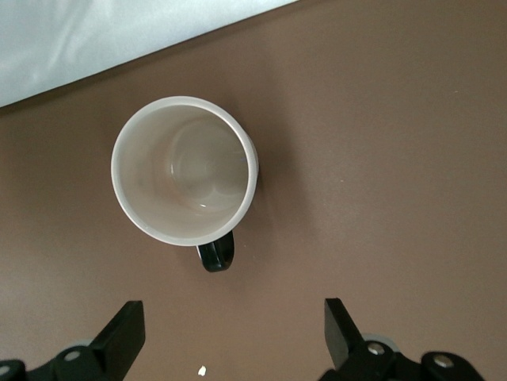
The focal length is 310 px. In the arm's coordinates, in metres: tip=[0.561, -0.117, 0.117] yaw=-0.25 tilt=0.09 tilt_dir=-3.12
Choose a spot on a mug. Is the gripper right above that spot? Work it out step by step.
Mug: pixel (184, 170)
Where the gripper would land: (254, 236)
Error right in the image: about -0.064 m
Error up in the image: about 0.063 m
Image right, in the arm's axes = (cos(yaw), sin(yaw)) = (cos(-0.25), sin(-0.25)) = (0.969, -0.247)
Image up, in the arm's axes = (-sin(yaw), cos(yaw)) = (0.247, 0.969)
Move = error right * image right + error up * image up = -0.064 * (0.969, -0.247) + 0.063 * (0.247, 0.969) = (-0.046, 0.077) m
Target = tip + move = (0.561, -0.117) + (-0.046, 0.077) = (0.515, -0.040) m
Distance to move = sqrt((-0.046)^2 + 0.077^2) = 0.090 m
Lined up (within 0.02 m)? 0.090 >= 0.02, so no
